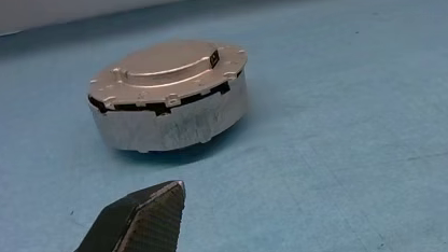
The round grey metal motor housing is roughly 85 millimetres across.
